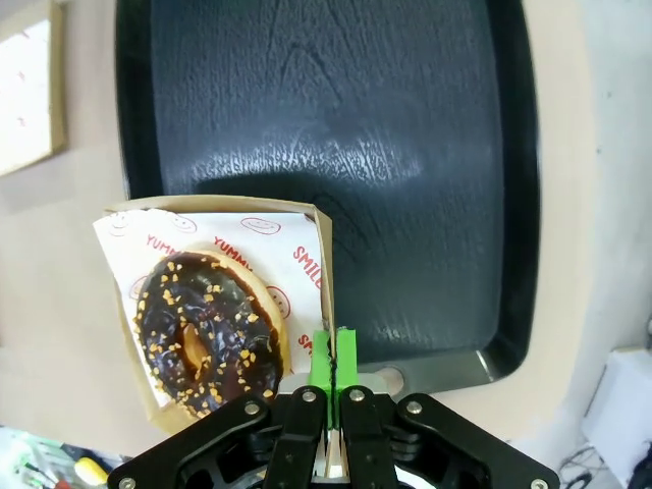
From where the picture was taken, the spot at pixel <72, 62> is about 226 mm away.
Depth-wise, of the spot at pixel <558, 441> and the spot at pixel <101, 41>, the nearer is the spot at pixel <101, 41>.
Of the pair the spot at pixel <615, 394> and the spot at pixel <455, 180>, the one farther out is the spot at pixel <615, 394>.
